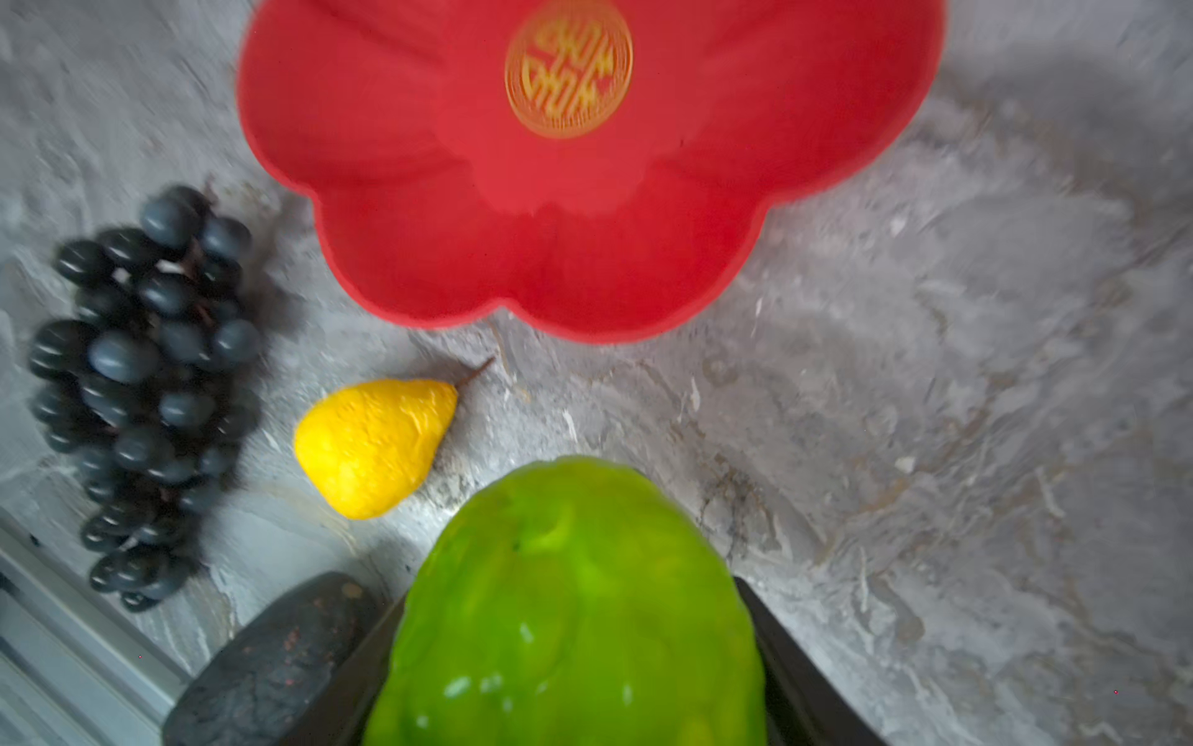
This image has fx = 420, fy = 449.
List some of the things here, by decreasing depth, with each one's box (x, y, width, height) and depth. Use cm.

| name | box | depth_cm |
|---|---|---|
| red flower-shaped bowl | [238, 0, 706, 343] | 18.7 |
| black grape bunch | [28, 185, 233, 427] | 17.5 |
| yellow pear | [295, 380, 163, 140] | 15.4 |

